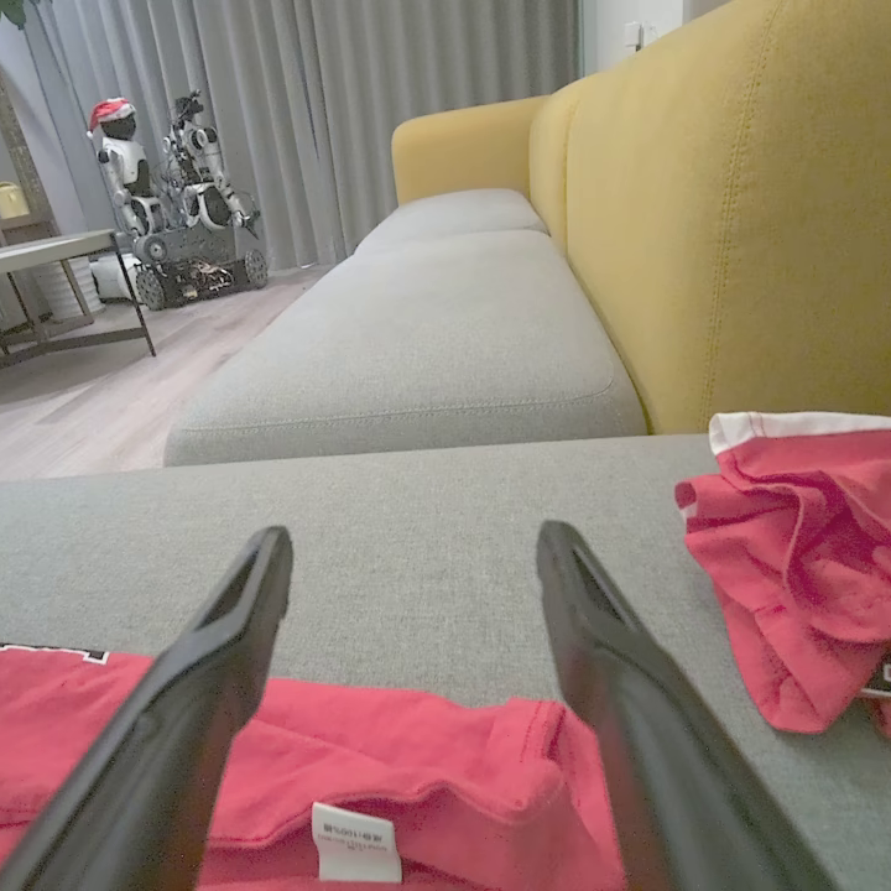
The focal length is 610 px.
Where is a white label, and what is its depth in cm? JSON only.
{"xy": [352, 837], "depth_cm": 18.6}
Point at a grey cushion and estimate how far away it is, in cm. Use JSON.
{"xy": [439, 348], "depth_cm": 73.4}
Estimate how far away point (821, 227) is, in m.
0.471
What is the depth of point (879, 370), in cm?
51.7
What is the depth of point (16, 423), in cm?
189.1
